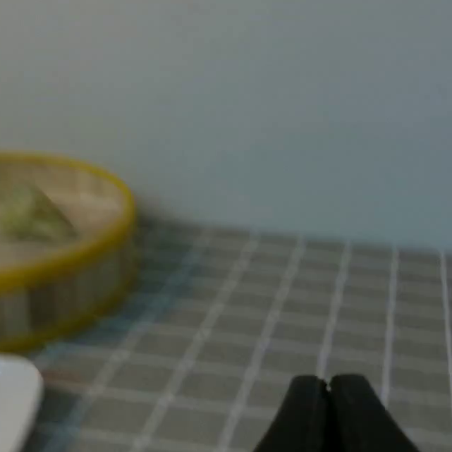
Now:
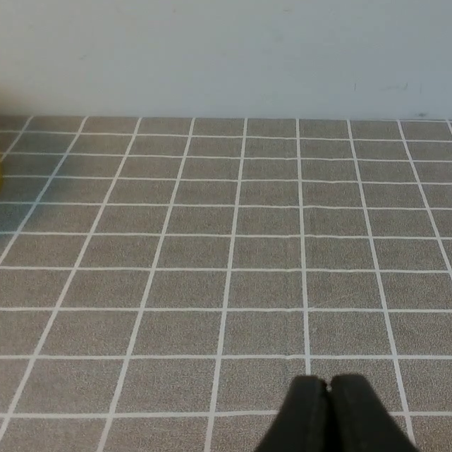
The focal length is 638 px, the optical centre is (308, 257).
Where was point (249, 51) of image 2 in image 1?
[358, 184]
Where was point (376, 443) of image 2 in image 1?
on the gripper
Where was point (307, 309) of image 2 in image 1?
hidden
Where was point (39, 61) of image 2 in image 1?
[179, 177]
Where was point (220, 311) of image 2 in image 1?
hidden
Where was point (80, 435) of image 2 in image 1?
out of view
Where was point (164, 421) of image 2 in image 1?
out of view
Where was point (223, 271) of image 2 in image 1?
hidden
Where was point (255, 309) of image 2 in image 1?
hidden
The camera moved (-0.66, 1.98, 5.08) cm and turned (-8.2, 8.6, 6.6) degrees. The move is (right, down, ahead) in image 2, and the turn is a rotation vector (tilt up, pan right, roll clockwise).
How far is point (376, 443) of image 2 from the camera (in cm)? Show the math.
Match in image 1: it moves with the camera, so can't triangulate
Depth by eye ≈ 8.9 cm
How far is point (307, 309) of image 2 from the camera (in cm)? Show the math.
Match in image 1: hidden, so can't triangulate
Depth by eye ≈ 37.6 cm
